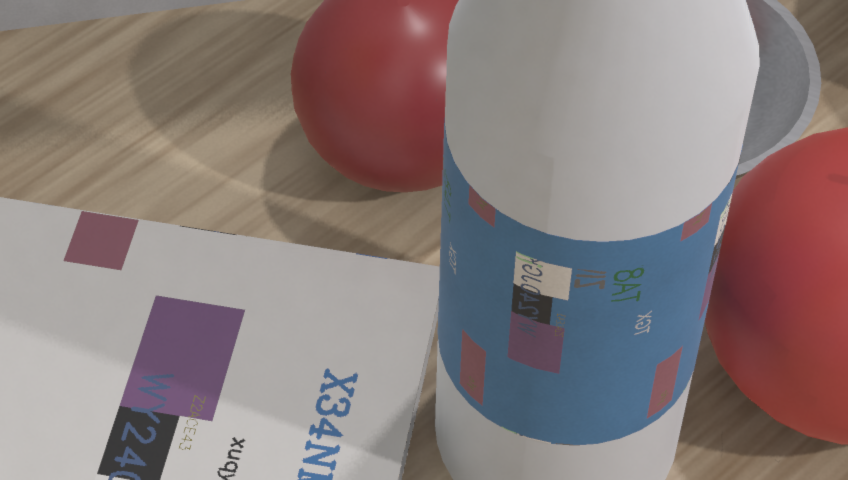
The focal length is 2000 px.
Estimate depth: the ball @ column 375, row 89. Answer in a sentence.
The camera's distance to the ball @ column 375, row 89 comes out to 49.5 centimeters.

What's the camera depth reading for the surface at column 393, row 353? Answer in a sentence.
The surface at column 393, row 353 has a depth from the camera of 49.6 centimeters.

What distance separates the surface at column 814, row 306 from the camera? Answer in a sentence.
The depth at the surface at column 814, row 306 is 44.5 centimeters.

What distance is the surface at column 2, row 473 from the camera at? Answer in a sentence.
The surface at column 2, row 473 appears at a camera distance of 47.3 centimeters.

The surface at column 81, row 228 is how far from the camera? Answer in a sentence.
The z-distance from the camera to the surface at column 81, row 228 is 51.8 centimeters.

